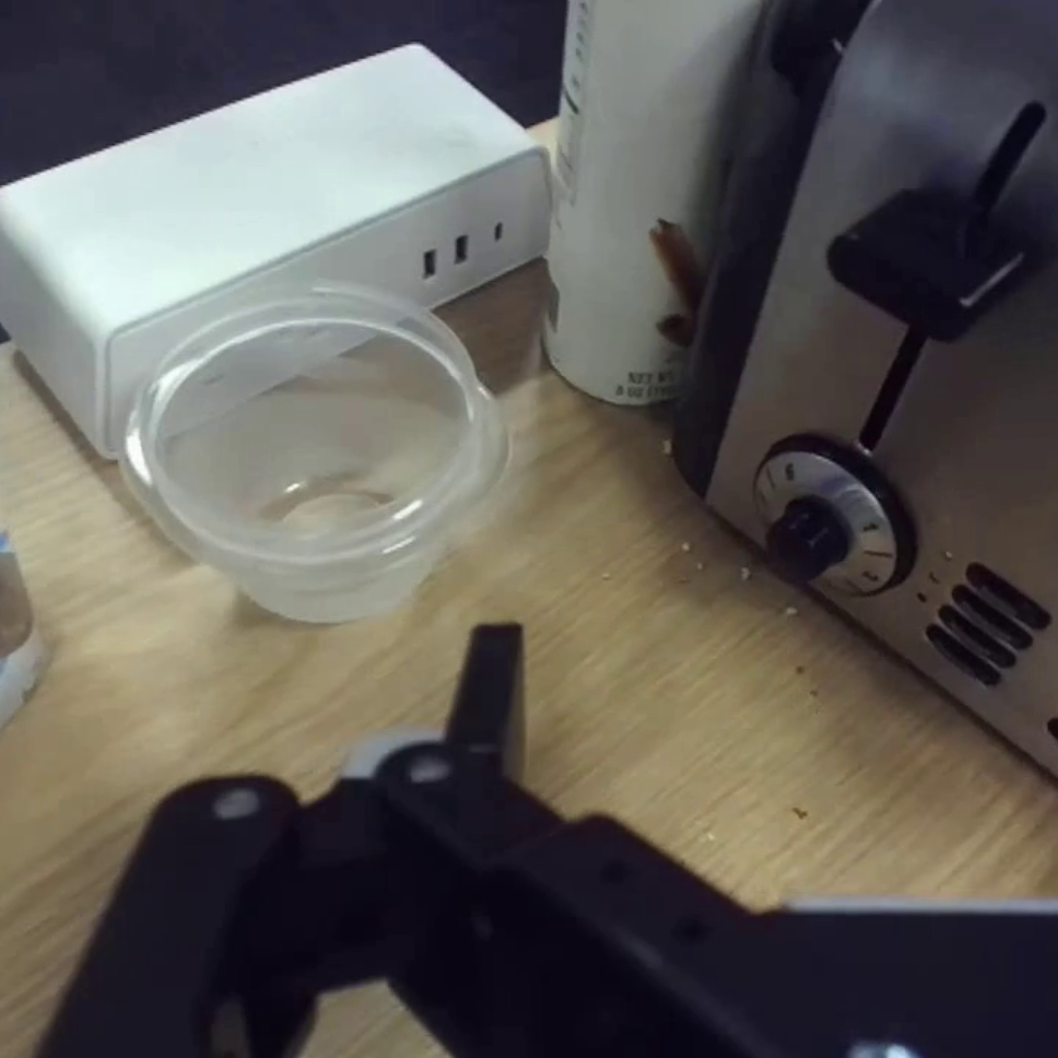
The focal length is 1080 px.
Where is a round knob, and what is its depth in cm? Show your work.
Pixel: (808, 541)
Endpoints: (773, 558), (839, 516)
Apparent span = √((839 - 773)² + (558 - 516)²) = 78 px
Physical span ≈ 2.1 cm
Distance from the camera = focal length · physical span / apparent span = 1080 · 2.1 / 78 = 29.1 cm
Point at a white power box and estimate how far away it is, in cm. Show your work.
Pixel: (365, 181)
Endpoints: (16, 342), (503, 113)
Apparent span = √((503 - 16)² + (342 - 113)²) = 538 px
Physical span ≈ 17.6 cm
Distance from the camera = focal length · physical span / apparent span = 1080 · 17.6 / 538 = 35.3 cm
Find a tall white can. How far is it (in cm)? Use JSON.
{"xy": [653, 49], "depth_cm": 27.0}
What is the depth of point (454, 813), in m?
0.11
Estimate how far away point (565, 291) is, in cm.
34.7
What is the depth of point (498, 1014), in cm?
10.0
